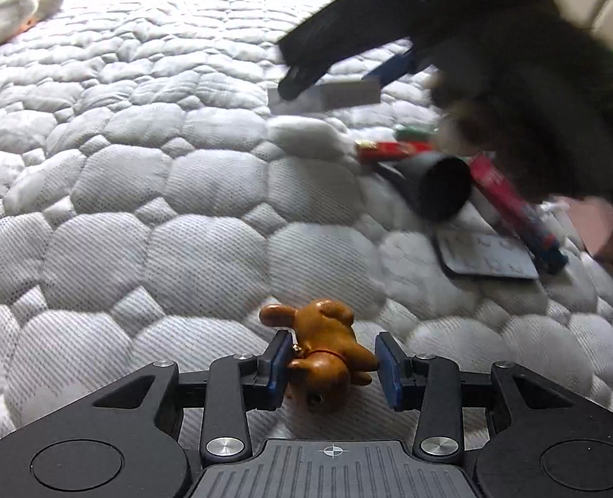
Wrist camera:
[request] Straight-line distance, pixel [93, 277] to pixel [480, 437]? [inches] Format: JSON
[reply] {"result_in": 8.4}
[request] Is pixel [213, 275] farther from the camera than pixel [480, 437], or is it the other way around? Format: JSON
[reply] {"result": "pixel [213, 275]"}
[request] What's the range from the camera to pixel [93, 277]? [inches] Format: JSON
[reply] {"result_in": 6.8}
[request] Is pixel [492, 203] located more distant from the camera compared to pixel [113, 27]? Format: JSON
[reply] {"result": false}
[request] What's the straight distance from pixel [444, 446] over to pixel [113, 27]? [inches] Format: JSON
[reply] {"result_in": 25.9}
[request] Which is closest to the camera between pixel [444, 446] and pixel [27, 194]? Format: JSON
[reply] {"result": "pixel [444, 446]"}
